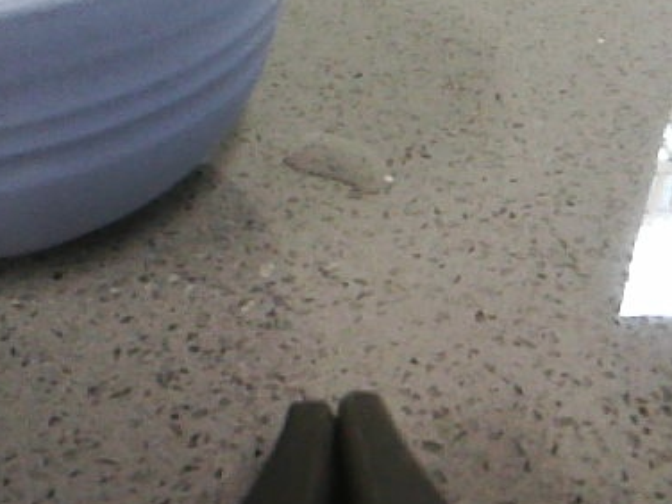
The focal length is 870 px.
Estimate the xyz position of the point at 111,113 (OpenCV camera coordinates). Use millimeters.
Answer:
(-40, -25, 157)

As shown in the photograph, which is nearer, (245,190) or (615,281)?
(615,281)

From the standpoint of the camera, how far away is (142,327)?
0.182 metres

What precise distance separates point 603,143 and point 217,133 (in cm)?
10.8

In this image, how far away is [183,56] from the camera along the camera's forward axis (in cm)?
15.9

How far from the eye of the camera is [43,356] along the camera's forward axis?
6.90 inches

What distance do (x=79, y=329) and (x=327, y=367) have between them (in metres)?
0.052

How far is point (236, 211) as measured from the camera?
0.213 meters

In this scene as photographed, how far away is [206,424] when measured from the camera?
6.39 inches

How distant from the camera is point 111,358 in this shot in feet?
0.574

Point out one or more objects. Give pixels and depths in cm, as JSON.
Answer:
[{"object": "bowl", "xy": [15, 49], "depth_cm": 13.5}]

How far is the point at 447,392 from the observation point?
169mm

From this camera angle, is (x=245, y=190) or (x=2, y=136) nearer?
(x=2, y=136)

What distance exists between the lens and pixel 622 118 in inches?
9.73

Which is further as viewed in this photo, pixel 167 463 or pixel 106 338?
pixel 106 338

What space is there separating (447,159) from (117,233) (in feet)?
0.286

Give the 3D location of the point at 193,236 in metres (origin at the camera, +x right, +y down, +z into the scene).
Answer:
(-0.033, -0.004, 0.206)
